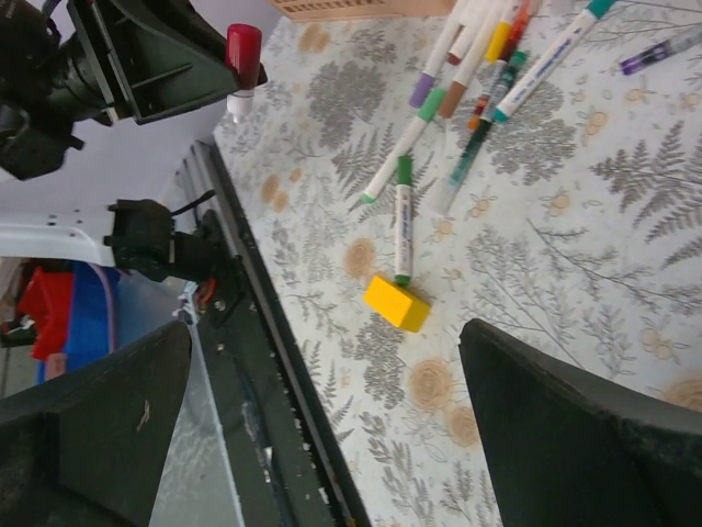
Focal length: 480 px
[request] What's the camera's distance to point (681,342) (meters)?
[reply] 0.263 meters
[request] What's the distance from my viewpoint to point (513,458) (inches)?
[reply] 4.3 inches
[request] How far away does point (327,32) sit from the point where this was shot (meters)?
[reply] 0.620 meters
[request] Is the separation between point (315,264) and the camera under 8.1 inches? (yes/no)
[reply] no
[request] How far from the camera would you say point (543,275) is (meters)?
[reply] 0.328 meters
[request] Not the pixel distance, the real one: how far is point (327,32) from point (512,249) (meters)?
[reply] 0.425 meters
